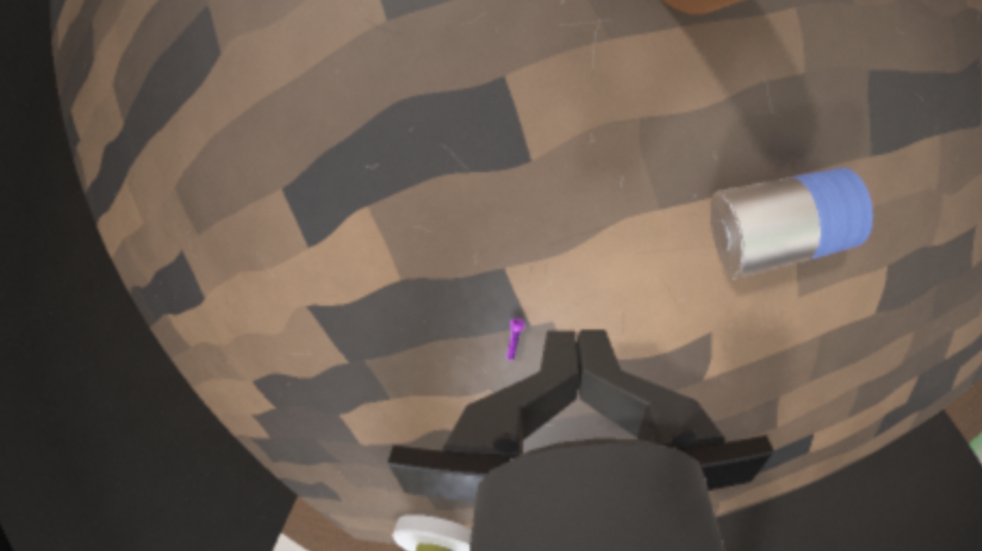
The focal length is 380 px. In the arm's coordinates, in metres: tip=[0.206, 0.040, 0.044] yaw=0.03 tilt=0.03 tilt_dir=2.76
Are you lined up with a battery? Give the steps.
Battery: at (789, 220)
Spot straight below the gripper: (572, 277)
Gap right in the image ≈ 0.072 m
Gap up in the image ≈ 0.040 m
Image right, in the arm's axes = (cos(yaw), sin(yaw)) = (cos(0.03), sin(0.03)) = (1.000, 0.030)
Image up, in the arm's axes = (-sin(yaw), cos(yaw)) = (-0.030, 1.000)
Move = gap right · image right + gap up · image up = 0.072 · (1.000, 0.030) + 0.040 · (-0.030, 1.000) = (0.071, 0.042) m
New position = tip + move = (0.206, 0.040) + (0.071, 0.042) = (0.277, 0.082) m
Distance to move = √(0.071² + 0.042²) = 0.082 m
Lined up (within 0.02 m)? 0.082 ≥ 0.02, so no
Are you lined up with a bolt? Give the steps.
Bolt: at (515, 336)
Spot straight below the gripper: (572, 277)
Gap right in the image ≈ -0.024 m
Gap up in the image ≈ -0.029 m
Image right, in the arm's axes = (cos(yaw), sin(yaw)) = (cos(0.03), sin(0.03)) = (1.000, 0.030)
Image up, in the arm's axes = (-sin(yaw), cos(yaw)) = (-0.030, 1.000)
Move = gap right · image right + gap up · image up = -0.024 · (1.000, 0.030) + (-0.029) · (-0.030, 1.000) = (-0.023, -0.030) m
New position = tip + move = (0.206, 0.040) + (-0.023, -0.030) = (0.183, 0.010) m
Distance to move = √((-0.023)² + (-0.030)²) = 0.038 m
Lined up (within 0.02 m)? 0.038 ≥ 0.02, so no
